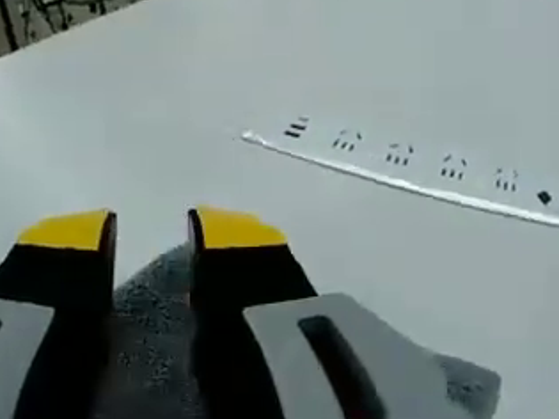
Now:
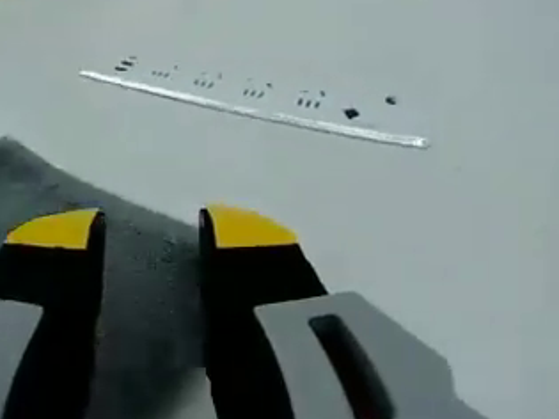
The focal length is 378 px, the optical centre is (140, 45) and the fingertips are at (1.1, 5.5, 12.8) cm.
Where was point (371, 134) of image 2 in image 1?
[535, 215]
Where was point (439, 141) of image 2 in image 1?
out of view
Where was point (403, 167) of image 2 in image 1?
out of view
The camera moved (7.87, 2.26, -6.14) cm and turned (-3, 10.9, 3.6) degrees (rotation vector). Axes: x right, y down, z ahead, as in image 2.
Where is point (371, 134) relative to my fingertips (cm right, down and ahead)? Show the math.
Same point in image 1: (535, 215)
Lens distortion: too large to triangulate
Depth ≈ 19.9 cm
Right of the camera ≈ 14.4 cm
Down from the camera ≈ 5.5 cm
From the fingertips = (right, down, depth) − fingertips = (14.4, 5.5, 19.9) − (1.1, 5.5, 12.8) = (13.3, 0.0, 7.1) cm
Would the fingertips close on that exact spot? no
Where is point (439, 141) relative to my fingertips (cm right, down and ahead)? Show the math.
Same point in image 1: out of view, so can't triangulate
Depth ≈ 17.2 cm
Right of the camera ≈ 18.3 cm
Down from the camera ≈ 5.9 cm
From the fingertips = (right, down, depth) − fingertips = (18.3, 5.9, 17.2) − (1.1, 5.5, 12.8) = (17.2, 0.4, 4.4) cm
Would the fingertips close on that exact spot? no
